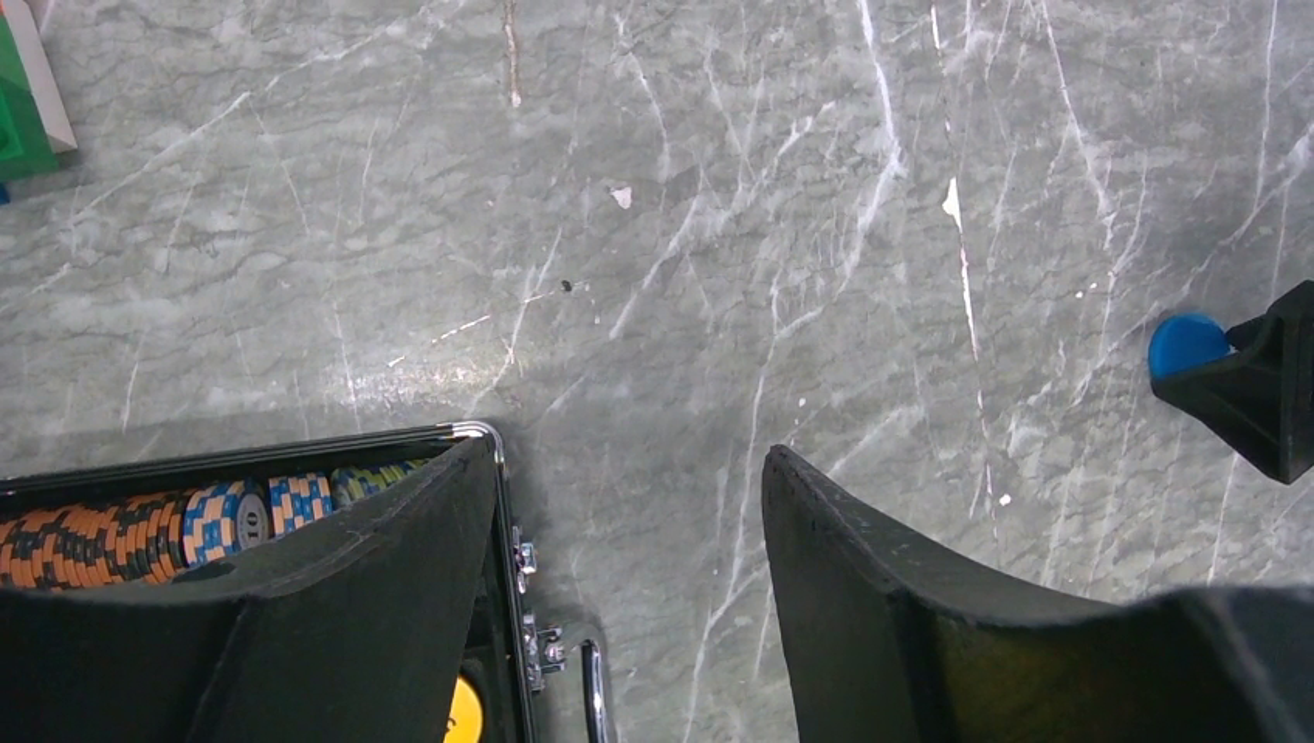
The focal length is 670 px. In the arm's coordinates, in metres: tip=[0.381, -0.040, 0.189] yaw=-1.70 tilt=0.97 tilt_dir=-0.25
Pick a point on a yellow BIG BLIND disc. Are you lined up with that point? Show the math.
Yellow BIG BLIND disc: at (467, 711)
Going straight down, the gripper lands at: (579, 436)
Gap right in the image ≈ -0.049 m
Gap up in the image ≈ -0.122 m
Image right, in the arm's axes = (cos(yaw), sin(yaw)) = (cos(-1.70), sin(-1.70)) = (-0.129, -0.992)
Image up, in the arm's axes = (-sin(yaw), cos(yaw)) = (0.992, -0.129)
Move = gap right × image right + gap up × image up = -0.049 × (-0.129, -0.992) + (-0.122) × (0.992, -0.129) = (-0.115, 0.064) m
Goal = tip + move = (0.381, -0.040) + (-0.115, 0.064) = (0.266, 0.024) m
Distance to move = √((-0.115)² + 0.064²) = 0.132 m
Lined up (within 0.02 m)? 0.132 ≥ 0.02, so no
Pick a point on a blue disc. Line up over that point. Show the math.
Blue disc: at (1189, 344)
Going straight down, the gripper lands at: (579, 436)
Gap right in the image ≈ 0.340 m
Gap up in the image ≈ 0.054 m
Image right, in the arm's axes = (cos(yaw), sin(yaw)) = (cos(-1.70), sin(-1.70)) = (-0.129, -0.992)
Image up, in the arm's axes = (-sin(yaw), cos(yaw)) = (0.992, -0.129)
Move = gap right × image right + gap up × image up = 0.340 × (-0.129, -0.992) + 0.054 × (0.992, -0.129) = (0.010, -0.344) m
Goal = tip + move = (0.381, -0.040) + (0.010, -0.344) = (0.391, -0.384) m
Distance to move = √(0.010² + (-0.344)²) = 0.344 m
Already lined up (within 0.02 m)? 0.344 ≥ 0.02, so no
